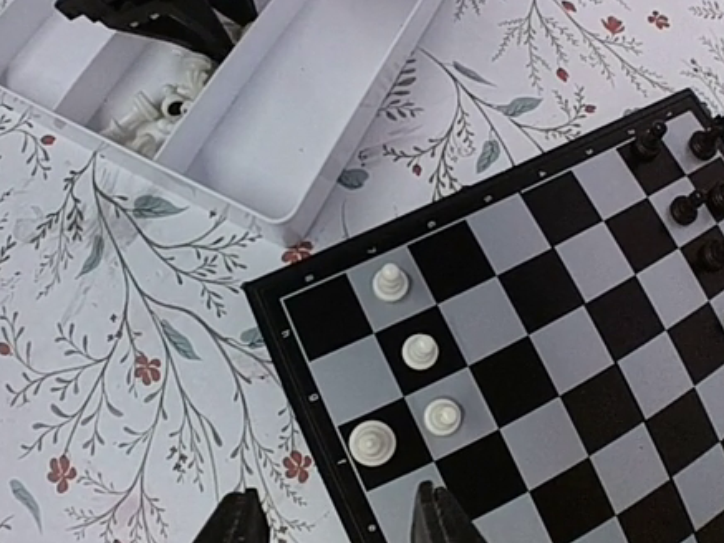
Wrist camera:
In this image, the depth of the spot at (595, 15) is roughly 32.7 centimetres.
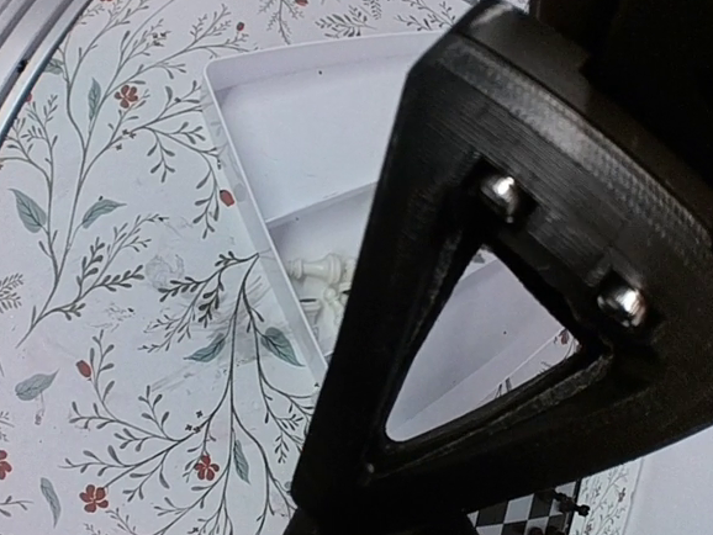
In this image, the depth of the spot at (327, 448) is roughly 6.8 centimetres.
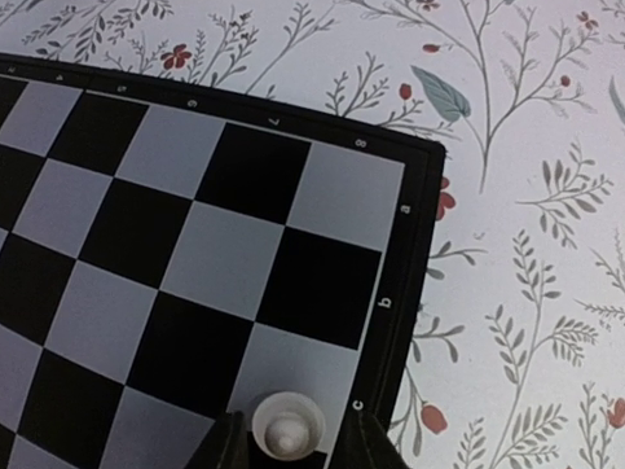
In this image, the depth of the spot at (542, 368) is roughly 14.1 centimetres.
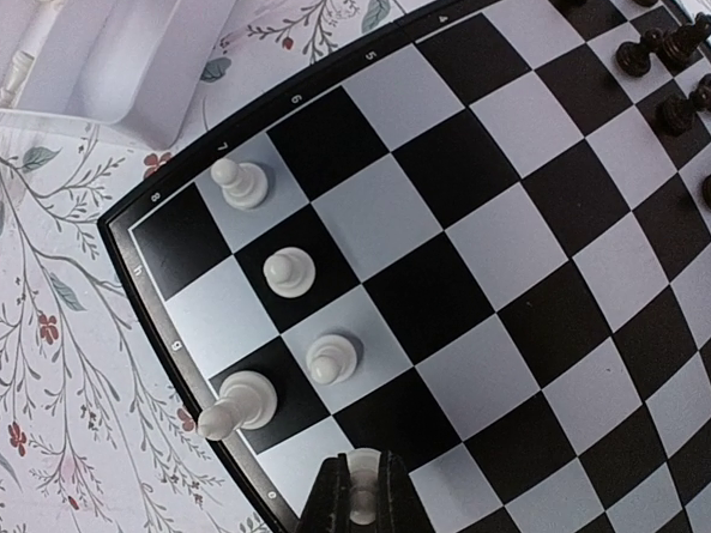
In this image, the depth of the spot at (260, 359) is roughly 13.1 centimetres.
